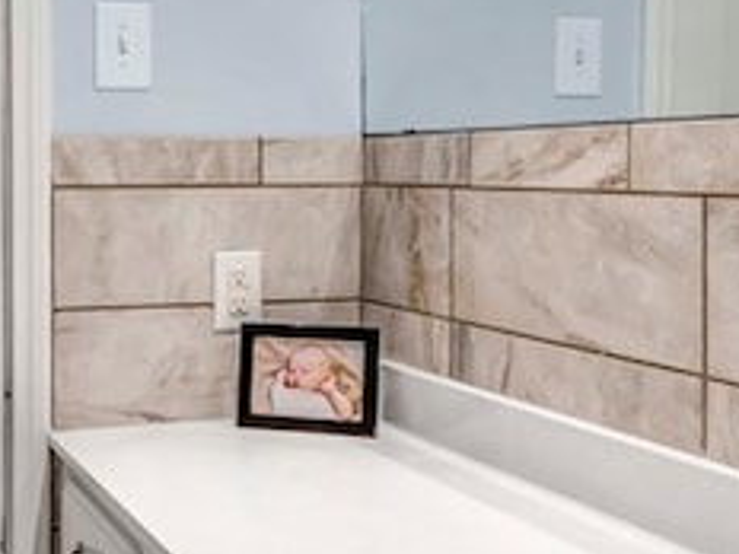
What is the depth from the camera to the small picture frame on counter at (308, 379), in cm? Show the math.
Opposite edges: (237, 379), (378, 379)
Physical size across the view ~ 20.9 cm
Size in the image = 378 - 237 = 141 px
Focal length ~ 1460 px
Depth = focal length * physical size / size in the image = 1460 * 20.9 / 141 = 216.4 cm
